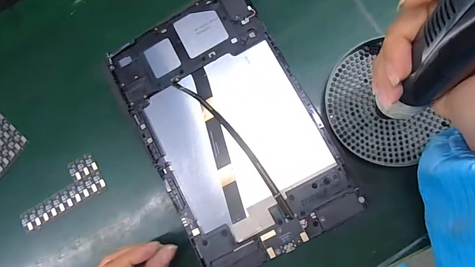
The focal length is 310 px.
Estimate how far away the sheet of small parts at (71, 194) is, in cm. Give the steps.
Endpoints: (20, 218), (100, 171)
Real span: about 9.7 cm
Span in the image = sqrt((100 - 20)^2 + (218 - 171)^2) = 93 px
Depth = focal length * real span / span in the image = 310 * 9.7 / 93 = 32.3 cm
